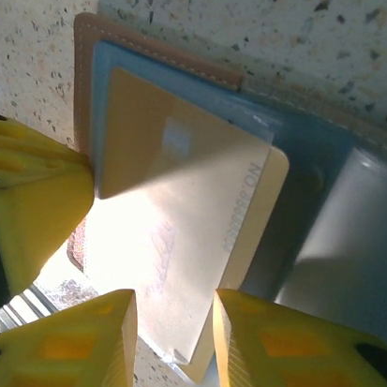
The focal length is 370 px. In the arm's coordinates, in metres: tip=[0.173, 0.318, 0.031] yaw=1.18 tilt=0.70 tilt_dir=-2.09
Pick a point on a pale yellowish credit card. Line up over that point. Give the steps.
Pale yellowish credit card: at (177, 187)
Going straight down, the gripper lands at: (197, 288)
Gap right in the picture ≈ -0.006 m
Gap up in the picture ≈ 0.028 m
Picture right, in the arm's axes = (cos(yaw), sin(yaw)) = (cos(1.18), sin(1.18)) = (0.381, 0.925)
Picture up, in the arm's axes = (-sin(yaw), cos(yaw)) = (-0.925, 0.381)
Move = gap right × picture right + gap up × picture up = -0.006 × (0.381, 0.925) + 0.028 × (-0.925, 0.381) = (-0.028, 0.005) m
Target = tip + move = (0.173, 0.318) + (-0.028, 0.005) = (0.145, 0.323) m
Length of the move = √((-0.028)² + 0.005²) = 0.028 m
Lined up already (within 0.02 m)? 0.028 ≥ 0.02, so no
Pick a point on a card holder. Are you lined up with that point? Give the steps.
Card holder: at (85, 47)
Going straight down, the gripper lands at: (197, 288)
Gap right in the picture ≈ -0.050 m
Gap up in the picture ≈ 0.061 m
Picture right, in the arm's axes = (cos(yaw), sin(yaw)) = (cos(1.18), sin(1.18)) = (0.381, 0.925)
Picture up, in the arm's axes = (-sin(yaw), cos(yaw)) = (-0.925, 0.381)
Move = gap right × picture right + gap up × picture up = -0.050 × (0.381, 0.925) + 0.061 × (-0.925, 0.381) = (-0.075, -0.023) m
Target = tip + move = (0.173, 0.318) + (-0.075, -0.023) = (0.098, 0.295) m
Length of the move = √((-0.075)² + (-0.023)²) = 0.078 m
Lined up (within 0.02 m)? 0.078 ≥ 0.02, so no
